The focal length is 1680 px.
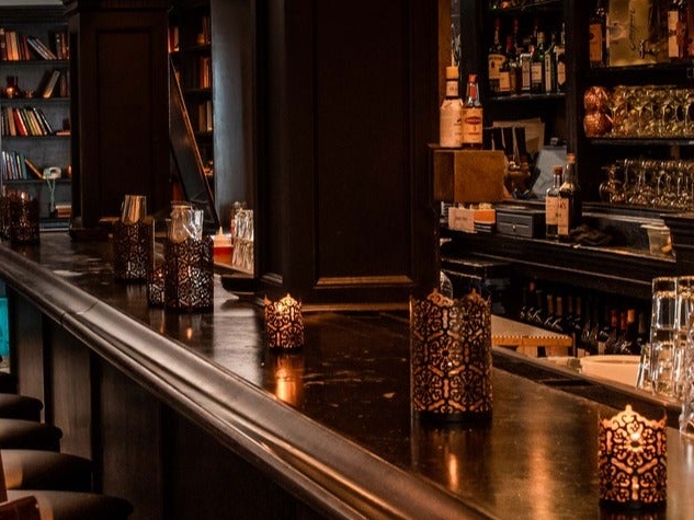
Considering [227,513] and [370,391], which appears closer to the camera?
[370,391]

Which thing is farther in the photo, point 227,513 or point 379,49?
point 379,49

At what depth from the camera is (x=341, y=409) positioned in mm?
2803

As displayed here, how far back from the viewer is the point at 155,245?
16.3 feet

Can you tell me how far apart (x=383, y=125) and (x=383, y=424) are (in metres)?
1.98

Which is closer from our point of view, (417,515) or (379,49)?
(417,515)

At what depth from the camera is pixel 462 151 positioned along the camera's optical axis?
3.97 m

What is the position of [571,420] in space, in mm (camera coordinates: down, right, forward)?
(254, 353, 2649)

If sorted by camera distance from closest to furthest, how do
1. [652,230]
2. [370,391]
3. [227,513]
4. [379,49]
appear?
[370,391]
[227,513]
[379,49]
[652,230]

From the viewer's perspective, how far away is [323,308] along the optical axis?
4.50m

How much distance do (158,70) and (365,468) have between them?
225 inches

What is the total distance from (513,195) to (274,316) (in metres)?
4.88

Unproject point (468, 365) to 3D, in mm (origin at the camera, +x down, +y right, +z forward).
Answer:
(168, 193, 2678)

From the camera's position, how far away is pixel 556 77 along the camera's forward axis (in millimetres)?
7764

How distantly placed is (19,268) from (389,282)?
241 centimetres

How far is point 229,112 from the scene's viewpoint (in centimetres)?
802

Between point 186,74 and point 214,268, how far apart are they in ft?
17.6

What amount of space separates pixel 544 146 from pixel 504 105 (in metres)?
0.38

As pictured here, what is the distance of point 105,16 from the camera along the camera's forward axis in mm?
7770

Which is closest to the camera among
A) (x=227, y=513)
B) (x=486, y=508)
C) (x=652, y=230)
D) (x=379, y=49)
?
(x=486, y=508)

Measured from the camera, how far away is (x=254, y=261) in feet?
16.1

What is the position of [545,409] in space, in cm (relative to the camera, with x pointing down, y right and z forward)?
(25, 32, 275)

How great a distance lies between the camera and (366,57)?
451 cm
